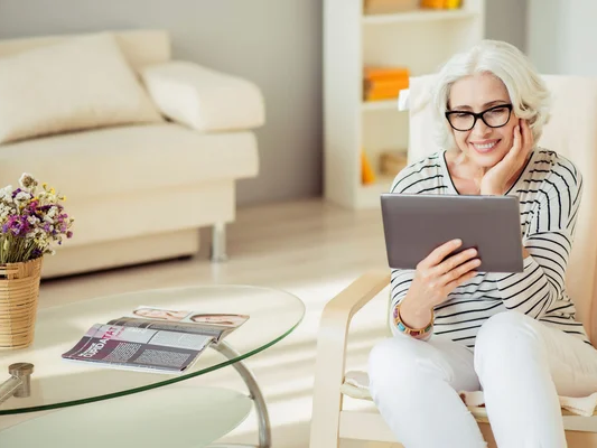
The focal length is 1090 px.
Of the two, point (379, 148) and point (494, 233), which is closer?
point (494, 233)

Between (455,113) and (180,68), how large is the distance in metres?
2.45

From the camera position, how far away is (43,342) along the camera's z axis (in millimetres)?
2218

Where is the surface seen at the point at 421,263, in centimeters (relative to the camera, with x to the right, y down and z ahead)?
(22, 7, 193)

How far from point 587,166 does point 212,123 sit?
189cm

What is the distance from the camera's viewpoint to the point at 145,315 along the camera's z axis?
2.32 metres

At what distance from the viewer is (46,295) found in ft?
12.4

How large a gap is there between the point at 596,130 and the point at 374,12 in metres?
2.79

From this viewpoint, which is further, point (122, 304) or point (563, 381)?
point (122, 304)

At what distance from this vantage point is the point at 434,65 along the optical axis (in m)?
5.34

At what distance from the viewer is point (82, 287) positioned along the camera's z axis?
386cm

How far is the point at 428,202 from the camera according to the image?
186cm

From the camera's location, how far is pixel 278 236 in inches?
178

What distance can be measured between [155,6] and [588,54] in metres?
2.09

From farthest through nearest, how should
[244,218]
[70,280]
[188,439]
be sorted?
[244,218]
[70,280]
[188,439]

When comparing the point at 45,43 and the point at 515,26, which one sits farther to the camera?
the point at 515,26

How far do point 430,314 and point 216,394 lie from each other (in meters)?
0.71

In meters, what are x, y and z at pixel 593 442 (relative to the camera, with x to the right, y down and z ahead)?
(0.53, 0.39, 1.94)

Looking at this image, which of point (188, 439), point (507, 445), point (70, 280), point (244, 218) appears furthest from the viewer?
point (244, 218)

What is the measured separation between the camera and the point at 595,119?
239cm

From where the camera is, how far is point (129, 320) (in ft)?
7.46

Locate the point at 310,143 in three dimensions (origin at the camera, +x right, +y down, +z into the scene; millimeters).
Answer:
(59, -384, 5222)

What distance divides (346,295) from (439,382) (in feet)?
1.10
